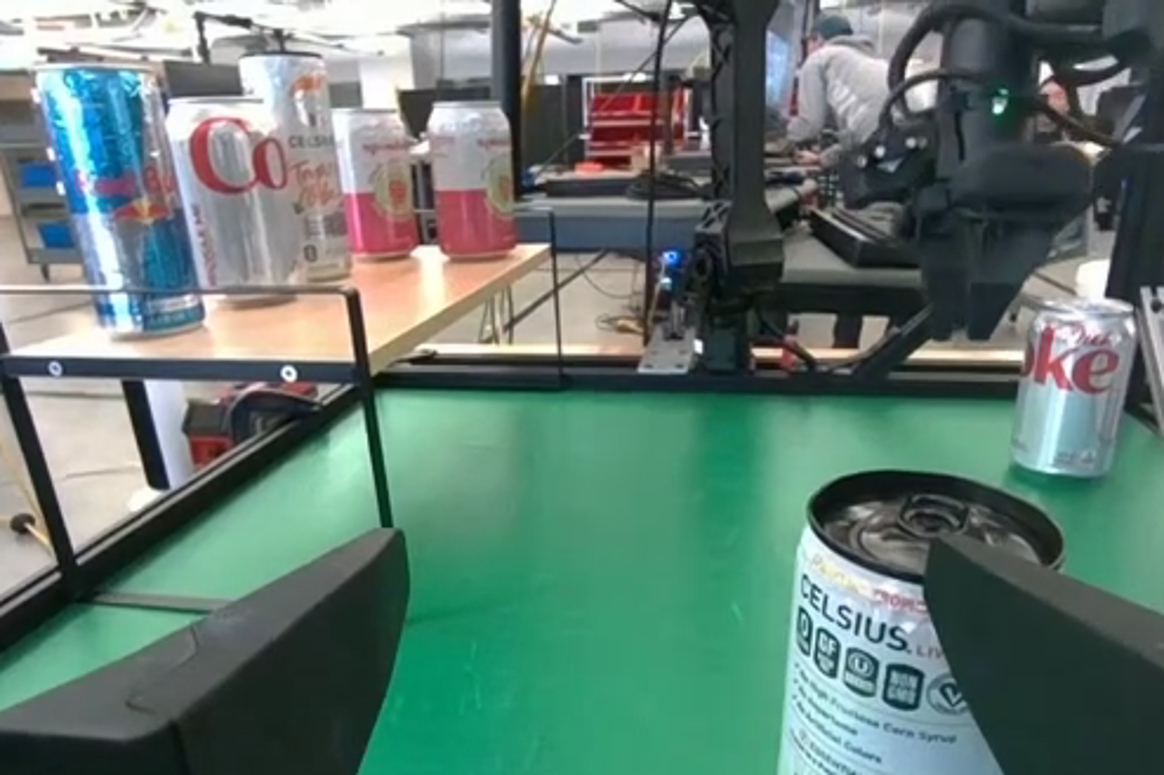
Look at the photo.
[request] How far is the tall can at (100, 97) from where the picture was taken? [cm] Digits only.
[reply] 36.5
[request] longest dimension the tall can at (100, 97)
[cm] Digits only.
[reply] 13.2
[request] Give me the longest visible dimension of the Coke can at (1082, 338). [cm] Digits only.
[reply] 12.1
